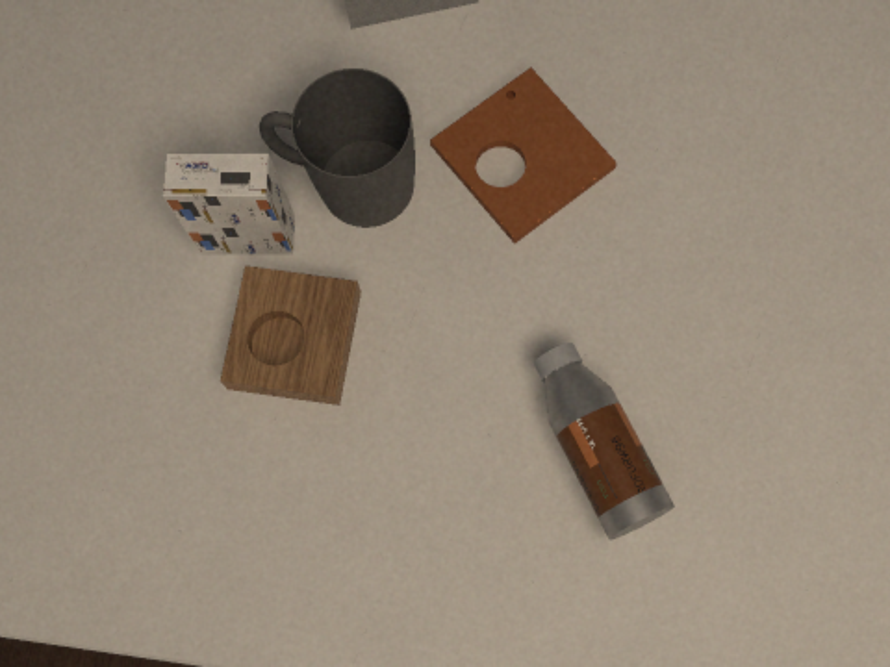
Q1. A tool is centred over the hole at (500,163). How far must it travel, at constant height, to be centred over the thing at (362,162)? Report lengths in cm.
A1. 9.5 centimeters

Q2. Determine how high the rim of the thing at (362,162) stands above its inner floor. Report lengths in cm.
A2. 9.5 centimeters

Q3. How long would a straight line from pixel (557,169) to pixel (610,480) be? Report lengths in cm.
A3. 23.2 centimeters

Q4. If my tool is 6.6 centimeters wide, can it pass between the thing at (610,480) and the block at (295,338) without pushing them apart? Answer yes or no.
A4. yes

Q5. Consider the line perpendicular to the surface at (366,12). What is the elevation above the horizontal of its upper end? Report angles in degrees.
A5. 0 deg

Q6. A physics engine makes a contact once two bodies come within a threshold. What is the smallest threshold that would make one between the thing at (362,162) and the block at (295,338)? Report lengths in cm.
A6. 4.5 centimeters

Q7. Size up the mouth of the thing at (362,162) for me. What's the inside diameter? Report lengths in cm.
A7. 7.5 centimeters

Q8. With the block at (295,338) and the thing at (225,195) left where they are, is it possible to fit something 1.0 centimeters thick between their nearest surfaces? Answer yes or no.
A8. yes

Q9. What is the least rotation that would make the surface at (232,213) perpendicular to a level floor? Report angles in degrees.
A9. 0 deg

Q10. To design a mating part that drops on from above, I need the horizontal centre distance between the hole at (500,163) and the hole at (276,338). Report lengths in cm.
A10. 19.9 centimeters

